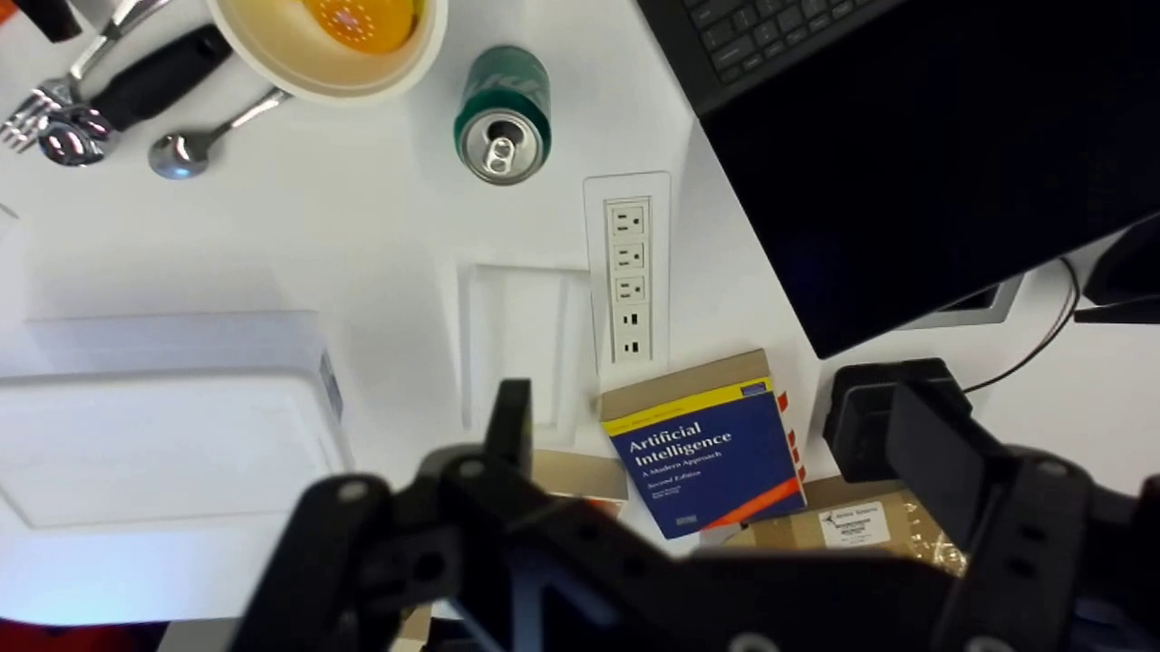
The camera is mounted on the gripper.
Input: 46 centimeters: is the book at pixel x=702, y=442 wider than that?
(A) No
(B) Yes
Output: (A)
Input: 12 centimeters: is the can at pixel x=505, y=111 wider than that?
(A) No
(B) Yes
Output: (A)
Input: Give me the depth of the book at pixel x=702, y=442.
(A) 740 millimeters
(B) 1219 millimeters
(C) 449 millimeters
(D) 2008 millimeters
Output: (A)
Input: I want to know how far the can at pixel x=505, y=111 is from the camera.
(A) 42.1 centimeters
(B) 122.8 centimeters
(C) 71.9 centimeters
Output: (A)
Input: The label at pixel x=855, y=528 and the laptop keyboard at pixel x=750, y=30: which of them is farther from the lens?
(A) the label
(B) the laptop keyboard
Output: (A)
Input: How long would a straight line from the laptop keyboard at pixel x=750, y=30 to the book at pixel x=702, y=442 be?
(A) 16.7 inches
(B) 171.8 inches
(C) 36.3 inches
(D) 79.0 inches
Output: (A)
